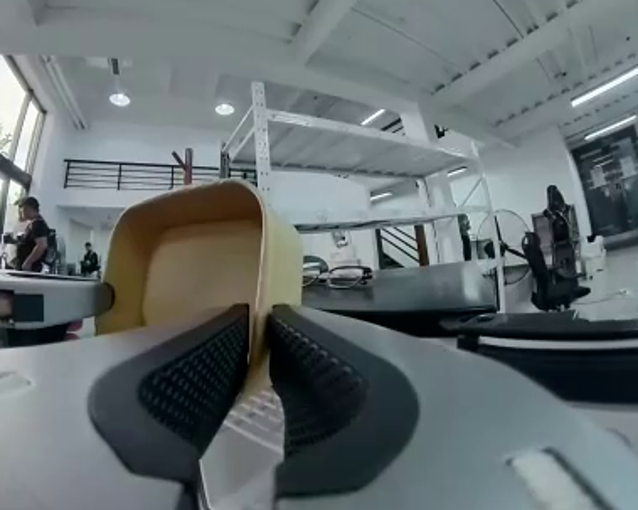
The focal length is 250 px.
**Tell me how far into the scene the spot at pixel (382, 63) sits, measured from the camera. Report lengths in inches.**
approx. 77 in

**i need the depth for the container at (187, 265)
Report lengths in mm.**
approx. 166 mm

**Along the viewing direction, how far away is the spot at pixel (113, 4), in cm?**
approx. 74 cm

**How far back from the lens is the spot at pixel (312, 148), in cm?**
approx. 132 cm

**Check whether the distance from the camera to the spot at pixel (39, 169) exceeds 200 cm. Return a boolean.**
true

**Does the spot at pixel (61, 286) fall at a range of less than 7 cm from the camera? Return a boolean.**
false

